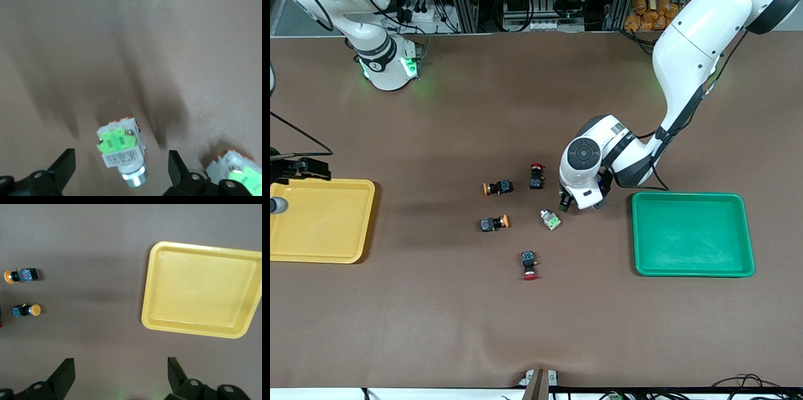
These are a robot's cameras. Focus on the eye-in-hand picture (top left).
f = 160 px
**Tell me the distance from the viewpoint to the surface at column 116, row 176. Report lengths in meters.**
0.180

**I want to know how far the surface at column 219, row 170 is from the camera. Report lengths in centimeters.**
15.0

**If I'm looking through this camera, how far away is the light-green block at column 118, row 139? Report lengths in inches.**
5.3

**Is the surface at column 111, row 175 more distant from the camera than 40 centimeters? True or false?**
false

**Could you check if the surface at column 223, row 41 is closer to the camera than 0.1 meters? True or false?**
false

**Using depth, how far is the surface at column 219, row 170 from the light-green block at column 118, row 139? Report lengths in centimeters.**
10.1

